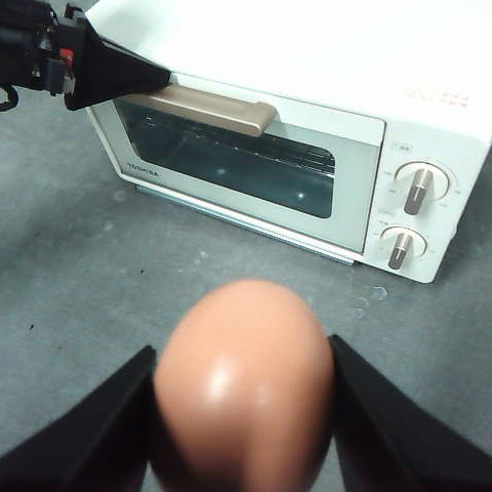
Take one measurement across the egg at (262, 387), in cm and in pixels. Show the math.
Actual span ≈ 3.8 cm
Edges: (153, 383), (332, 390)
Apparent span = √((332 - 153)² + (390 - 383)²) = 179 px
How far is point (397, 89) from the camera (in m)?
0.313
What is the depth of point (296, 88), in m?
0.326
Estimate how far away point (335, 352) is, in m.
0.110
